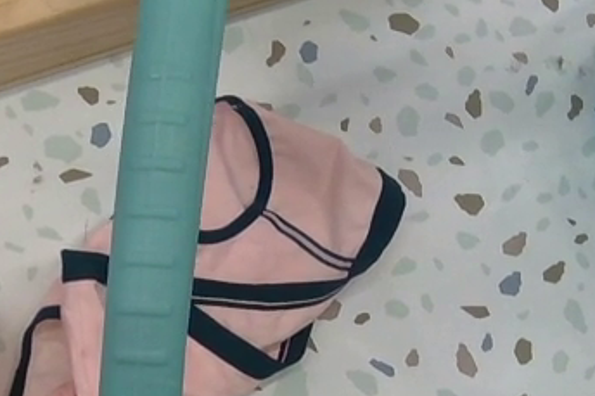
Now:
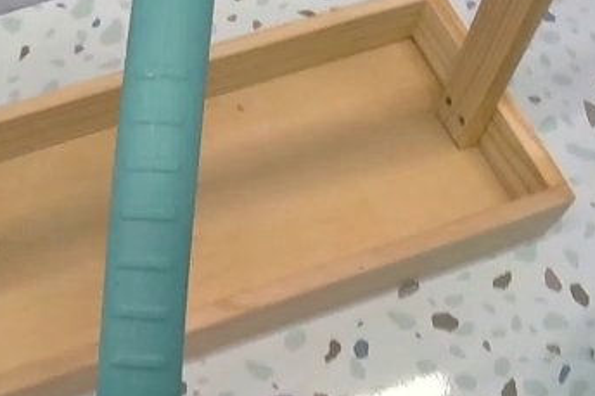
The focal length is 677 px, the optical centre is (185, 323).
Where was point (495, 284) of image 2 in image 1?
out of view
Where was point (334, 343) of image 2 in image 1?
[277, 44]
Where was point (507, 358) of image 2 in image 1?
[472, 67]
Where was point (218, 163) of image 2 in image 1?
out of view
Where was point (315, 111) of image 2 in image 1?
out of view
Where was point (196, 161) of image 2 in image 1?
moved
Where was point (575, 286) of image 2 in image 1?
out of view
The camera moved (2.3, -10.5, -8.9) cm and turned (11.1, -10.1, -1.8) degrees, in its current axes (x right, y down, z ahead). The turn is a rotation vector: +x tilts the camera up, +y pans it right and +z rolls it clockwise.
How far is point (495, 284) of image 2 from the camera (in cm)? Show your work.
Match in image 1: out of view, so can't triangulate
Depth ≈ 53.7 cm
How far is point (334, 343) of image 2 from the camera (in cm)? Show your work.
Match in image 1: (277, 44)
Lens distortion: small
Corrected for the turn = (277, 44) rotated by (-11.1, 10.1, 1.8) degrees = (401, 185)
Parallax in y = 185 − 343 = -158 px
Pixels from centre = 185 − 323 = -138 px
Depth = (focal length × move down − pixels from centre × move ahead) ÷ parallax = (677 × (-10.5) − (-138) × (-8.9)) ÷ (-158) = (-7108.5 − 1228.2) ÷ (-158) = -8336.7 ÷ (-158) = 52.8 cm
